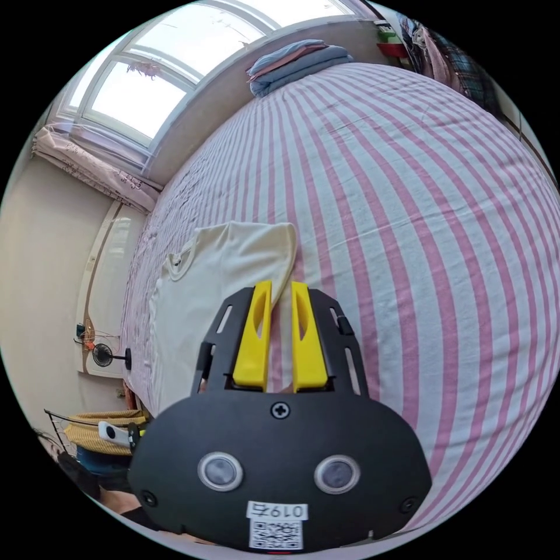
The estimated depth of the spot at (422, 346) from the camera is 106 millimetres.
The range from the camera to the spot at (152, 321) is 560 millimetres.
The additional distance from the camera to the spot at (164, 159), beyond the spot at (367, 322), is 1042 millimetres.
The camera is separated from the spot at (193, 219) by 495 millimetres.
